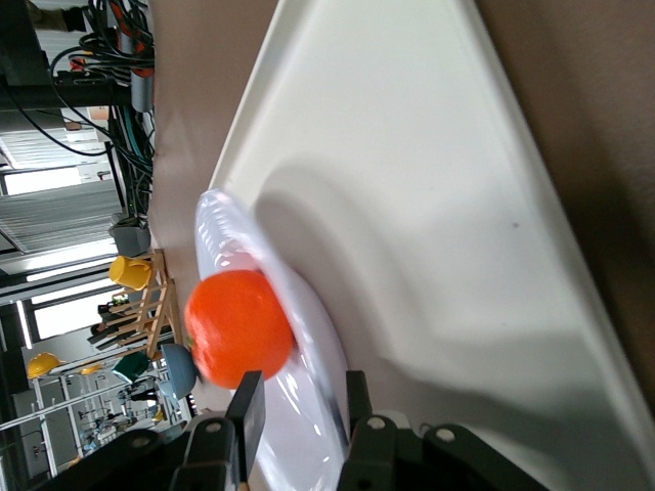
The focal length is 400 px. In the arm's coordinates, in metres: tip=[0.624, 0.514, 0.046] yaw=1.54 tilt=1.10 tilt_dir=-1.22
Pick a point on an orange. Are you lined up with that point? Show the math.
Orange: at (237, 325)
Where the gripper would land if lowered straight down: (377, 360)
Gap right in the image ≈ -0.048 m
Gap up in the image ≈ 0.007 m
Image right, in the arm's axes = (cos(yaw), sin(yaw)) = (cos(1.54), sin(1.54)) = (0.031, 1.000)
Image up, in the arm's axes = (-sin(yaw), cos(yaw)) = (-1.000, 0.031)
Move = gap right × image right + gap up × image up = -0.048 × (0.031, 1.000) + 0.007 × (-1.000, 0.031) = (-0.008, -0.048) m
New position = tip + move = (0.624, 0.514) + (-0.008, -0.048) = (0.616, 0.466) m
Length of the move = √((-0.008)² + (-0.048)²) = 0.049 m
Lined up (within 0.02 m)? 0.049 ≥ 0.02, so no
